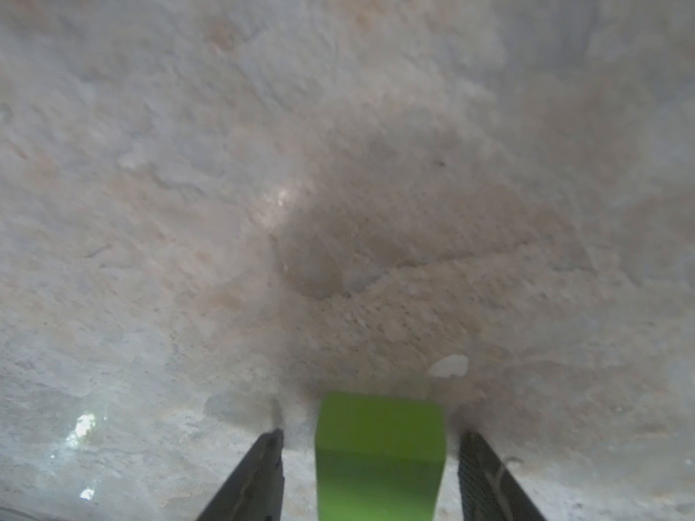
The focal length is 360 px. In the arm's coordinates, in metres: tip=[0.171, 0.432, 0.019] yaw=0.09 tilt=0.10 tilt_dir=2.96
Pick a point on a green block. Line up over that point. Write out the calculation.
Green block: pixel (381, 443)
Going straight down, the gripper lands at: (371, 445)
Offset right in the image ≈ 0.003 m
Offset up in the image ≈ 0.015 m
Image right, in the arm's axes = (cos(yaw), sin(yaw)) = (cos(0.09), sin(0.09)) = (0.996, 0.090)
Image up, in the arm's axes = (-sin(yaw), cos(yaw)) = (-0.090, 0.996)
Move = offset right × image right + offset up × image up = 0.003 × (0.996, 0.090) + 0.015 × (-0.090, 0.996) = (0.002, 0.015) m
Goal = tip + move = (0.171, 0.432) + (0.002, 0.015) = (0.173, 0.447) m
Distance to move = √(0.002² + 0.015²) = 0.015 m
Already lined up (within 0.02 m)? 0.015 < 0.02, so yes
